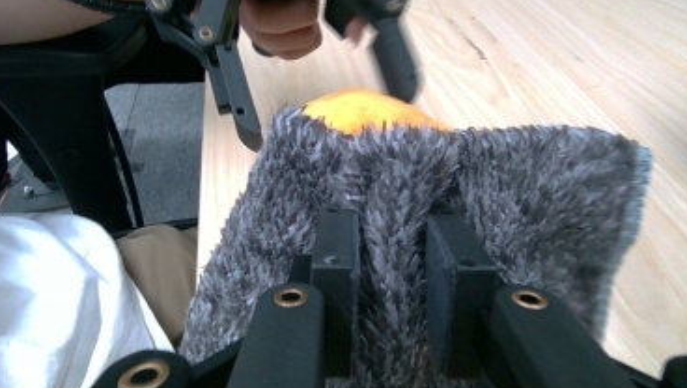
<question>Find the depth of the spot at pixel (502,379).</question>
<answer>0.065 metres.</answer>
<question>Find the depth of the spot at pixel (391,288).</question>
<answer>0.088 metres.</answer>
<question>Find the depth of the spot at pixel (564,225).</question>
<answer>0.099 metres.</answer>
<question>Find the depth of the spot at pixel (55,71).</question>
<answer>0.344 metres.</answer>
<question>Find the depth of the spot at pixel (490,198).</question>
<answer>0.098 metres.</answer>
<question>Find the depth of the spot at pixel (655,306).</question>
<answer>0.210 metres.</answer>
